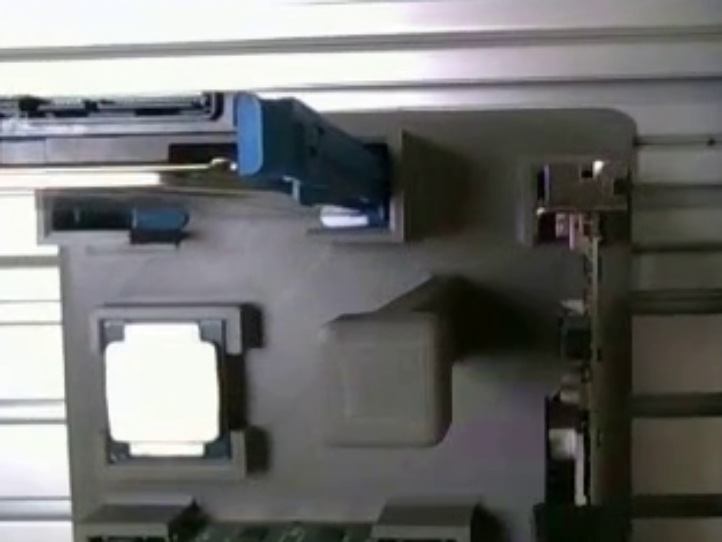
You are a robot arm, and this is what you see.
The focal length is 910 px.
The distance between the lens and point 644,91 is 330 mm.
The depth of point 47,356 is 381 mm.
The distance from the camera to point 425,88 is 348 mm.
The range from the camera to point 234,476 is 350 mm.
